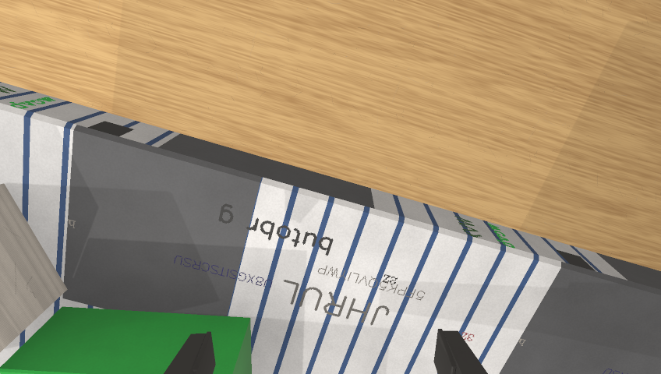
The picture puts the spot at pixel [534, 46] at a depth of 71.8 cm.
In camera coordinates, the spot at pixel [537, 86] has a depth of 74.2 cm.
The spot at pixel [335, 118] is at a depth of 77.3 cm.
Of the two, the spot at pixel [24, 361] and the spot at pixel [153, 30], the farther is the spot at pixel [153, 30].
